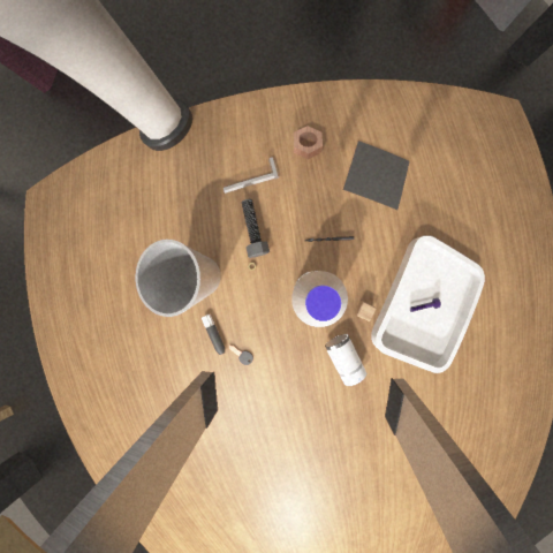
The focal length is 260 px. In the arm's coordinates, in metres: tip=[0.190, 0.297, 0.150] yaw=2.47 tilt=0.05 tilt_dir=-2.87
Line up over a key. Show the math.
Key: at (242, 355)
Spot straight below the gripper: (299, 311)
Gap right in the image ≈ -0.076 m
Gap up in the image ≈ -0.063 m
Image right, in the arm's axes = (cos(yaw), sin(yaw)) = (cos(2.47), sin(2.47)) = (-0.783, 0.622)
Image up, in the arm's axes = (-sin(yaw), cos(yaw)) = (-0.622, -0.783)
Move = gap right · image right + gap up · image up = -0.076 · (-0.783, 0.622) + (-0.063) · (-0.622, -0.783) = (0.099, 0.002) m
Target = tip + move = (0.190, 0.297) + (0.099, 0.002) = (0.289, 0.299) m
Distance to move = √(0.099² + 0.002²) = 0.099 m
Already lined up (within 0.02 m)? 0.099 ≥ 0.02, so no
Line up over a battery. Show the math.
Battery: at (346, 360)
Spot straight below the gripper: (299, 311)
Gap right in the image ≈ 0.059 m
Gap up in the image ≈ -0.054 m
Image right, in the arm's axes = (cos(yaw), sin(yaw)) = (cos(2.47), sin(2.47)) = (-0.783, 0.622)
Image up, in the arm's axes = (-sin(yaw), cos(yaw)) = (-0.622, -0.783)
Move = gap right · image right + gap up · image up = 0.059 · (-0.783, 0.622) + (-0.054) · (-0.622, -0.783) = (-0.013, 0.079) m
Target = tip + move = (0.190, 0.297) + (-0.013, 0.079) = (0.177, 0.376) m
Distance to move = √((-0.013)² + 0.079²) = 0.080 m
Already lined up (within 0.02 m)? 0.080 ≥ 0.02, so no
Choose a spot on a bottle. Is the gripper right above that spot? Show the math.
Bottle: at (319, 298)
Spot straight below the gripper: (299, 311)
Gap right in the image ≈ 0.014 m
Gap up in the image ≈ 0.030 m
Image right, in the arm's axes = (cos(yaw), sin(yaw)) = (cos(2.47), sin(2.47)) = (-0.783, 0.622)
Image up, in the arm's axes = (-sin(yaw), cos(yaw)) = (-0.622, -0.783)
Move = gap right · image right + gap up · image up = 0.014 · (-0.783, 0.622) + 0.030 · (-0.622, -0.783) = (-0.030, -0.015) m
Target = tip + move = (0.190, 0.297) + (-0.030, -0.015) = (0.160, 0.282) m
Distance to move = √((-0.030)² + (-0.015)²) = 0.034 m
Lined up (within 0.02 m)? 0.034 ≥ 0.02, so no
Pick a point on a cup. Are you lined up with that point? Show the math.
Cup: at (174, 278)
Spot straight below the gripper: (299, 311)
Gap right in the image ≈ -0.161 m
Gap up in the image ≈ 0.039 m
Image right, in the arm's axes = (cos(yaw), sin(yaw)) = (cos(2.47), sin(2.47)) = (-0.783, 0.622)
Image up, in the arm's axes = (-sin(yaw), cos(yaw)) = (-0.622, -0.783)
Move = gap right · image right + gap up · image up = -0.161 · (-0.783, 0.622) + 0.039 · (-0.622, -0.783) = (0.102, -0.131) m
Target = tip + move = (0.190, 0.297) + (0.102, -0.131) = (0.292, 0.166) m
Distance to move = √(0.102² + (-0.131)²) = 0.166 m
Lined up (within 0.02 m)? 0.166 ≥ 0.02, so no
